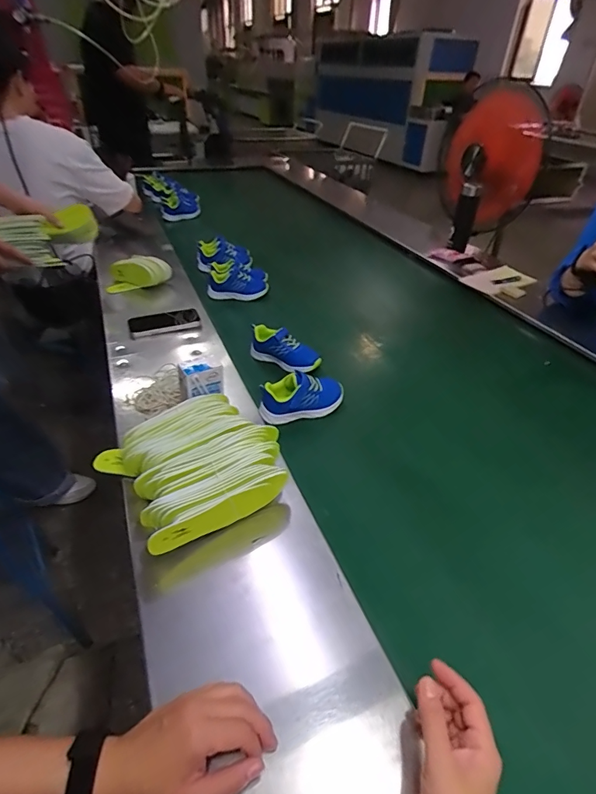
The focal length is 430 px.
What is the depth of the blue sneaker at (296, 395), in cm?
79.2
